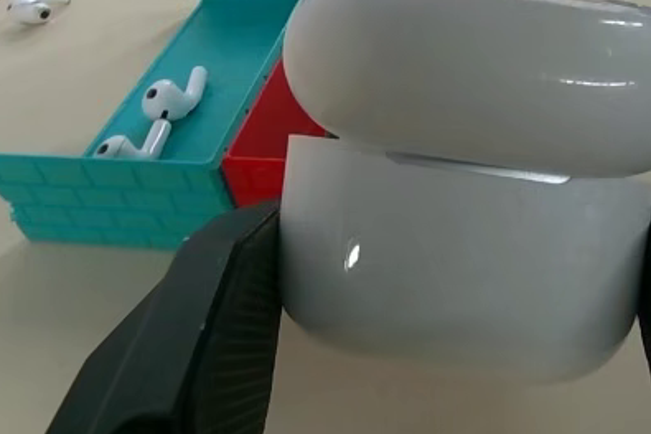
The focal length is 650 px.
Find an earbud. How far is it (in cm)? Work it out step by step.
Position in the image: (167, 103)
Endpoints: (142, 109), (205, 85)
Span in the image = sqrt((205 - 142)^2 + (109 - 85)^2) = 67 px
Actual span: about 2.6 cm
Distance from the camera = focal length * actual span / span in the image = 650 * 2.6 / 67 = 25.2 cm
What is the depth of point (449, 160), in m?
0.084
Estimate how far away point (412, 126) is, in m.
0.080
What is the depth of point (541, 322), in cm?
8.2
